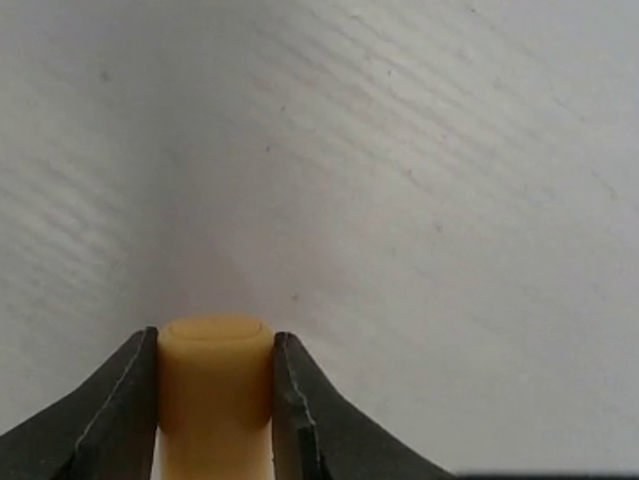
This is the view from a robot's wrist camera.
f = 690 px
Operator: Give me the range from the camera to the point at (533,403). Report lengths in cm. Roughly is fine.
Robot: 19 centimeters.
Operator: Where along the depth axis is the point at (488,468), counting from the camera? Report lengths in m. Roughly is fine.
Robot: 0.19 meters.
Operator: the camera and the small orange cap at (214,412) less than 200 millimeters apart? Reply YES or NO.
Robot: YES.
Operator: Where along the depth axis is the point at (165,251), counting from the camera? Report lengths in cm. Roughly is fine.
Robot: 16 centimeters.
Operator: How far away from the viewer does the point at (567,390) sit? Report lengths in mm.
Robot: 188 millimeters.
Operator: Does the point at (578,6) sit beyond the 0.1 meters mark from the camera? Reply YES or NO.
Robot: YES.
